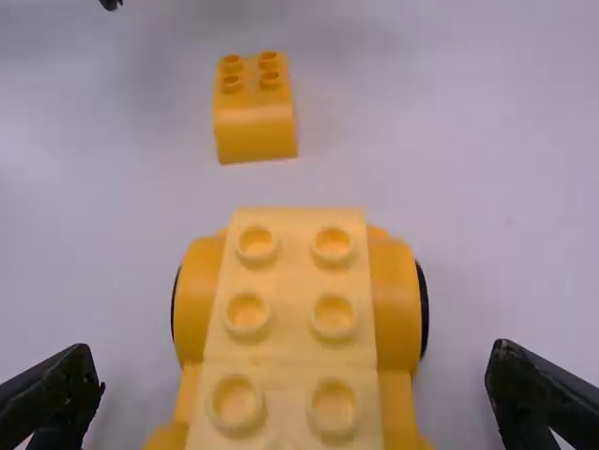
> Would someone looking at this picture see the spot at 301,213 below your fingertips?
no
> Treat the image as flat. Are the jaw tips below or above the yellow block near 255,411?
above
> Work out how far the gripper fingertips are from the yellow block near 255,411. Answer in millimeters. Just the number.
32
